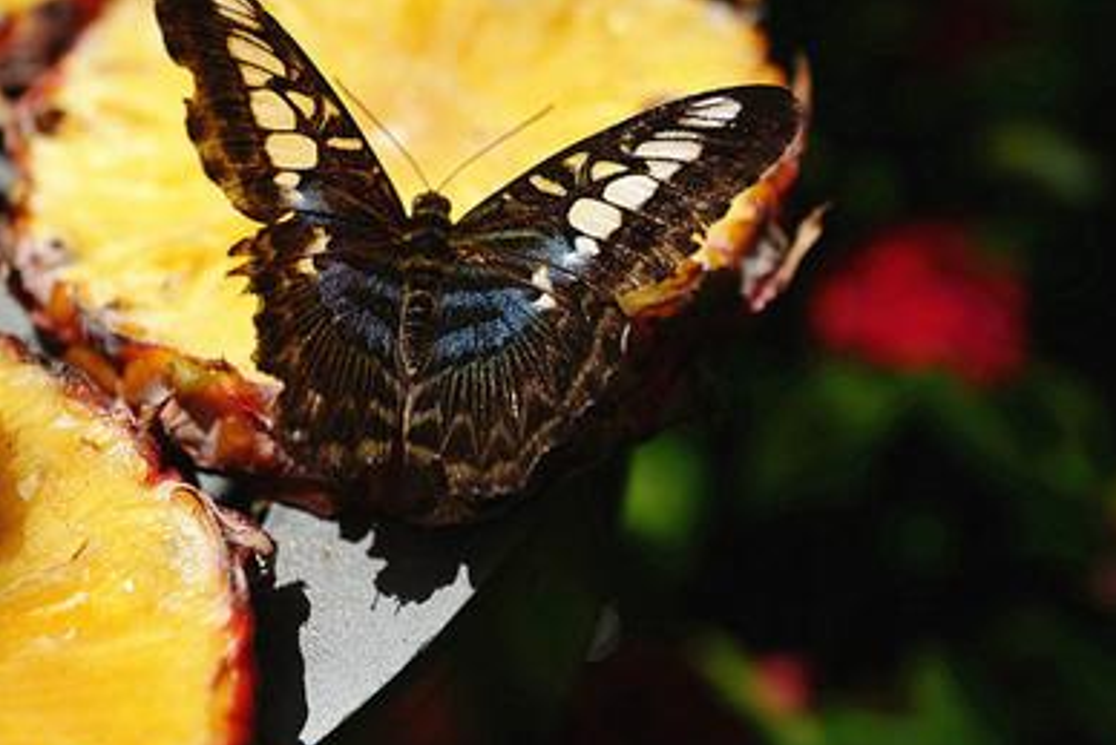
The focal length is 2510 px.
Q: Which is at less depth: the red flower seen at (924,306) or the sliced fruit seen at (409,73)?
A: The sliced fruit.
Q: I'd like to know the width of the red flower seen at (924,306).
A: 45 millimetres.
Q: How much is the distance from the red flower seen at (924,306) to the sliced fruit seen at (409,73)?
A: 195 millimetres.
Q: please estimate depth for the butterfly perched on pineapple seen at (427,283)
A: 331 millimetres.
